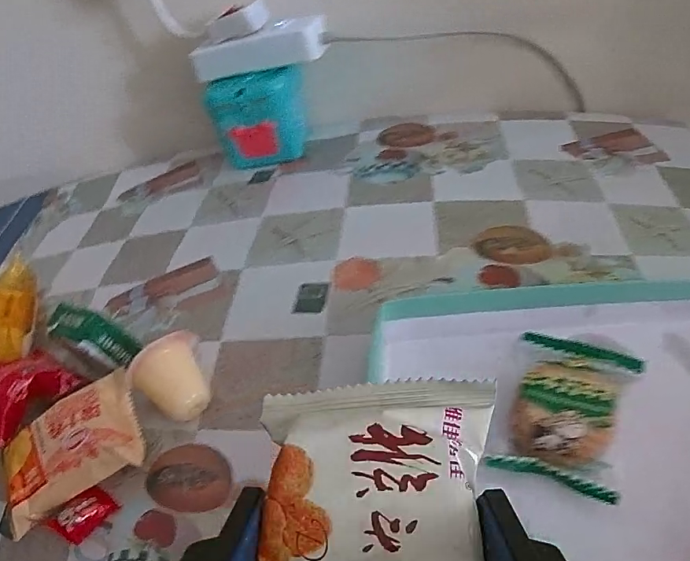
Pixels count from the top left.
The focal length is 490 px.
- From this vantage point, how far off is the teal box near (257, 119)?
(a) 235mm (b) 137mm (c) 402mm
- c
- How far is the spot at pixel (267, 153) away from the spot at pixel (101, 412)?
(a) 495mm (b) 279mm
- b
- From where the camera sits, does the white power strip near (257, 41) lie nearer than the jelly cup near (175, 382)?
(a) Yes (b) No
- b
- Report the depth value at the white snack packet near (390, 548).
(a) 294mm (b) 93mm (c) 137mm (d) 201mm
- b
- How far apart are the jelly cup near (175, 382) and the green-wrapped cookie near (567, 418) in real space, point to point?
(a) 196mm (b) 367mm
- a
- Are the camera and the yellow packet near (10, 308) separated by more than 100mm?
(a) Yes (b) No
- a
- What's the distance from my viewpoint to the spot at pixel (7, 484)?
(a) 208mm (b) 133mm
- a
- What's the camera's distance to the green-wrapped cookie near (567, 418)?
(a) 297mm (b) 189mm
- b
